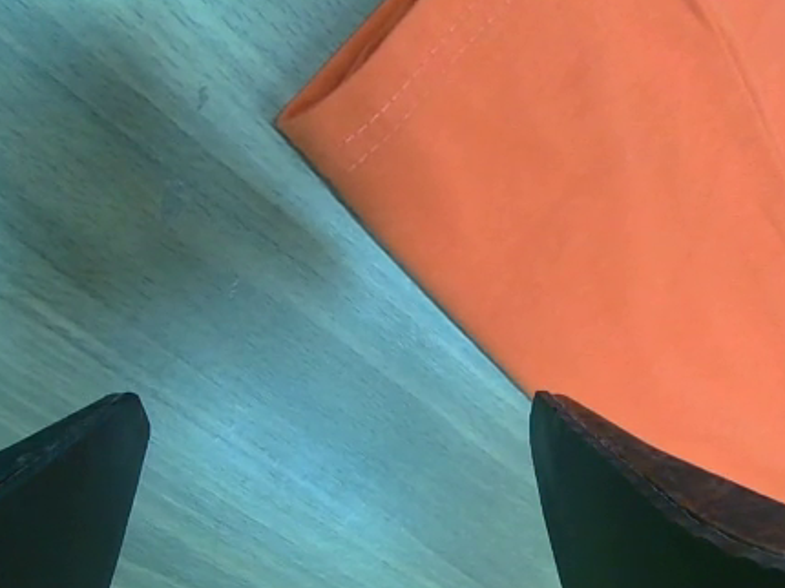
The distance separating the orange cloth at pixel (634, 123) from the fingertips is 0.129 meters.
